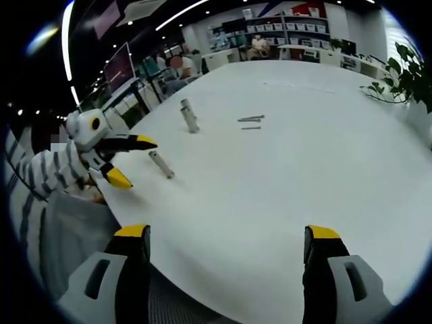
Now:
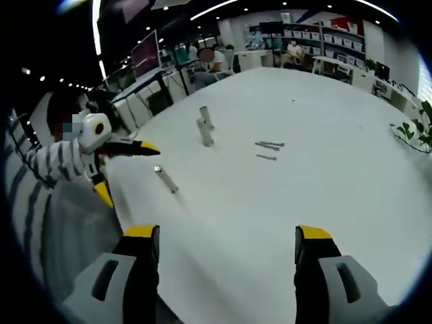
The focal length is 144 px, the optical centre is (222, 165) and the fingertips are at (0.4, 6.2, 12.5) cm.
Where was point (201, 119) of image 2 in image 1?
[185, 109]
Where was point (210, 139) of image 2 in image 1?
[195, 126]
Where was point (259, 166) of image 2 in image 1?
[245, 137]
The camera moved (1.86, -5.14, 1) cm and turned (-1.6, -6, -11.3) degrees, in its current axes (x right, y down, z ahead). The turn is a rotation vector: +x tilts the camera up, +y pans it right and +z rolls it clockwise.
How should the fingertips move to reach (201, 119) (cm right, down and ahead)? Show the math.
Match in image 1: (185, 109)
Lens distortion: too large to triangulate
Depth by eye ≈ 28.3 cm
Right of the camera ≈ -4.4 cm
Down from the camera ≈ -9.3 cm
From the fingertips = (right, down, depth) − fingertips = (-4.4, -9.3, 28.3) − (0.4, 6.2, 12.5) = (-4.8, -15.5, 15.8) cm
Between the fingers? no
